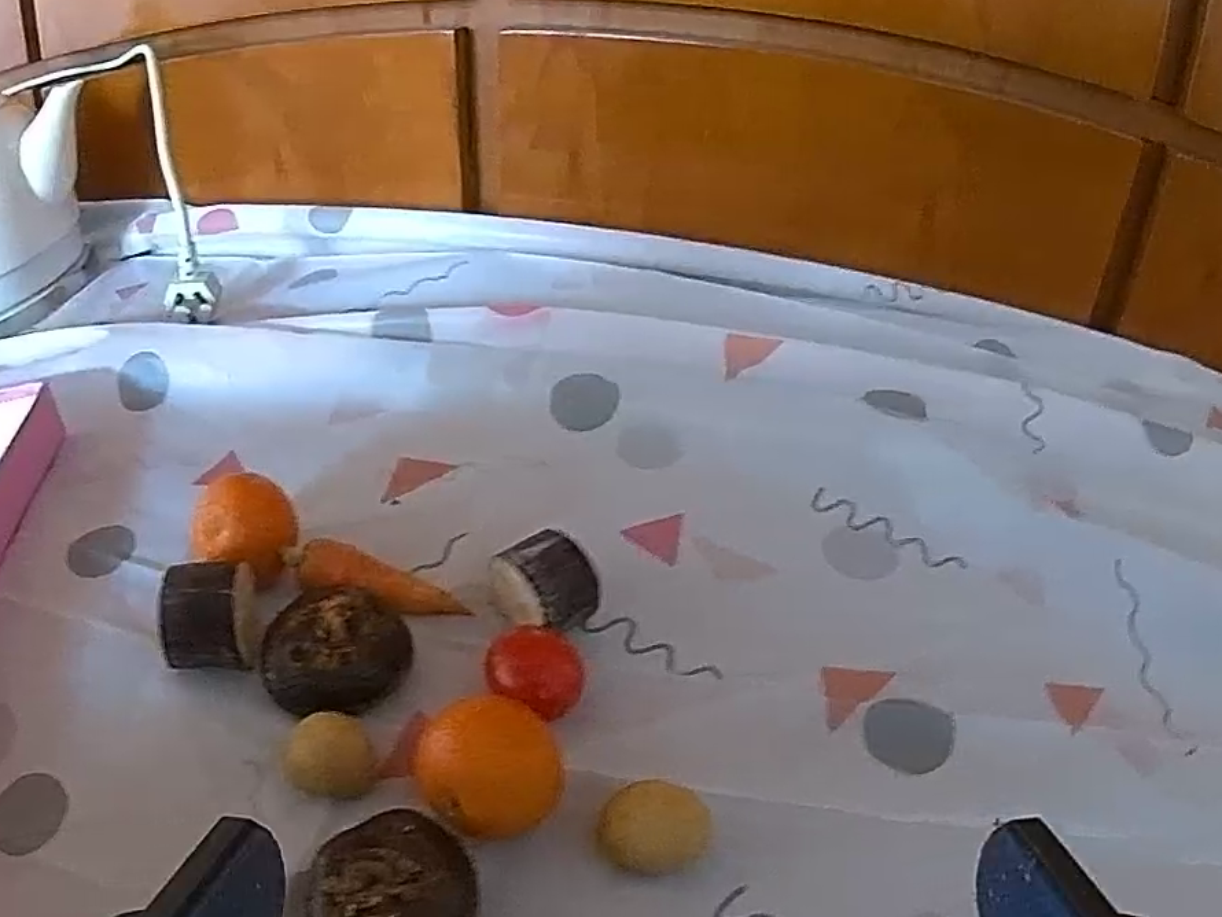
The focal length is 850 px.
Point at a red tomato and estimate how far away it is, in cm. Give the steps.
Pixel: (534, 673)
Endpoints: (490, 643), (583, 694)
Span in the image = sqrt((583 - 490)**2 + (694 - 643)**2) = 106 px
True span ~ 3.2 cm
Depth = focal length * true span / span in the image = 850 * 3.2 / 106 = 25.7 cm
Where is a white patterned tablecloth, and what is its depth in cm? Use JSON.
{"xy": [923, 577], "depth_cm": 31.4}
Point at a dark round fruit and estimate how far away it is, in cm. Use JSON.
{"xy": [339, 652], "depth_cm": 24.1}
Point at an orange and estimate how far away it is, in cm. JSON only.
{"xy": [243, 519], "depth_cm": 26.7}
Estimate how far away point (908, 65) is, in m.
0.372
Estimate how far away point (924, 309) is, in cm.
44.2
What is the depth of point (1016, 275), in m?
0.431
